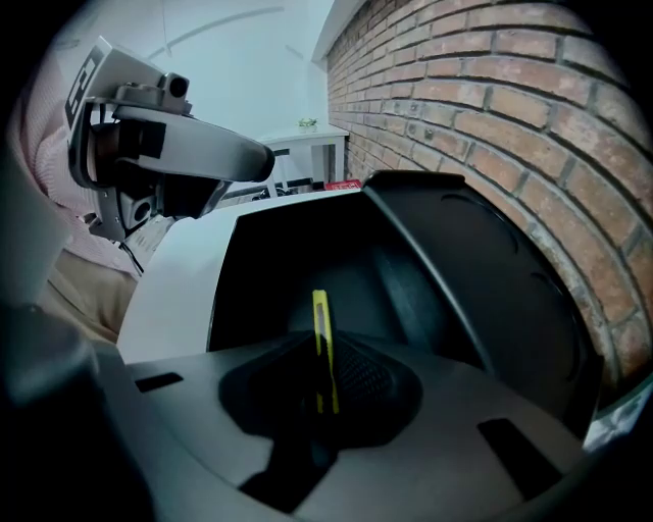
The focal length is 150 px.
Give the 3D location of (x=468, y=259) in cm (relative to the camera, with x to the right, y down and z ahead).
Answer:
(8.6, 0.1, 7.5)

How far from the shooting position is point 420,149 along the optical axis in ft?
1.07

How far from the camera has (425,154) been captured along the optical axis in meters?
0.31

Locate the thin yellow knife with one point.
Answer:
(318, 311)

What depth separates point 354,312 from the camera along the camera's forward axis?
0.13m

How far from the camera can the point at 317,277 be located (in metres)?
0.15

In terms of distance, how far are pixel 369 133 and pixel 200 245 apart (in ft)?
2.48

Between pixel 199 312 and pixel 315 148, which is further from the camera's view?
pixel 315 148

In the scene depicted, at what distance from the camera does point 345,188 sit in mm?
722

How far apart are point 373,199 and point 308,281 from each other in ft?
0.32

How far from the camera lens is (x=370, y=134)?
556mm

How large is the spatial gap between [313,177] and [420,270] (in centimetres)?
186.2

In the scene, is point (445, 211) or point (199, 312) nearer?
point (445, 211)

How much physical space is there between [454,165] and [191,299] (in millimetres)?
508

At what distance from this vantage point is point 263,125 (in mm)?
1226

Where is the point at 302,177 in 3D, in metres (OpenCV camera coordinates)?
(-0.316, -0.963, 1.706)

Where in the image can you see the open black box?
[490, 297]

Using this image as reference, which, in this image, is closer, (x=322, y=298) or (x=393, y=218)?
(x=393, y=218)

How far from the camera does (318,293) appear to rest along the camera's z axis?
0.13 m
